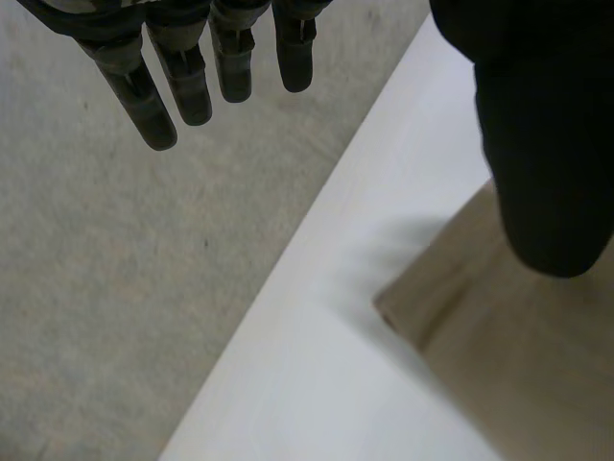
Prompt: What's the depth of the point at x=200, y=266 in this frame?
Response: 522 millimetres

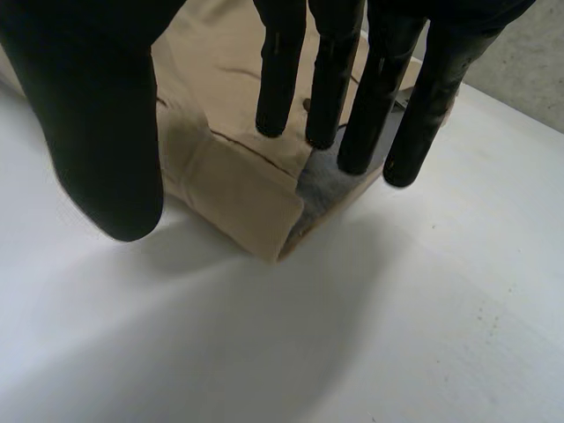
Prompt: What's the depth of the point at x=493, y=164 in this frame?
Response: 318 millimetres

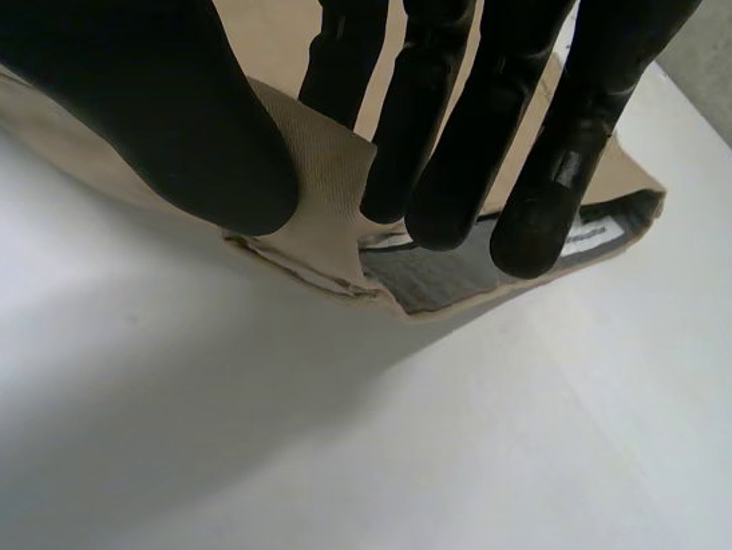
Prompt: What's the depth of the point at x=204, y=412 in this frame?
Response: 174 millimetres

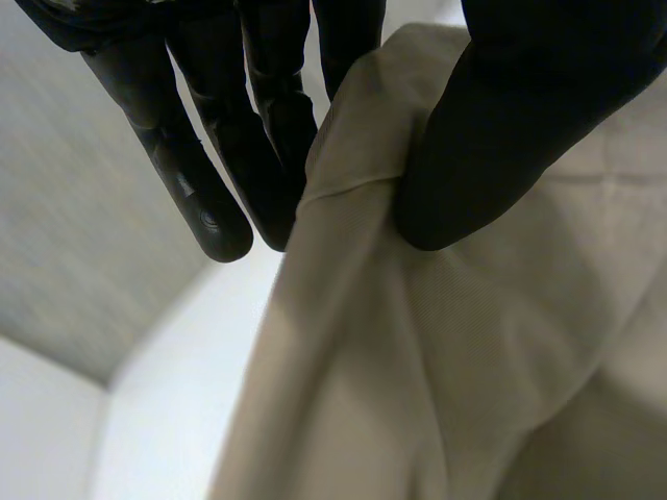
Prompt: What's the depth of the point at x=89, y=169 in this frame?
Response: 592 millimetres

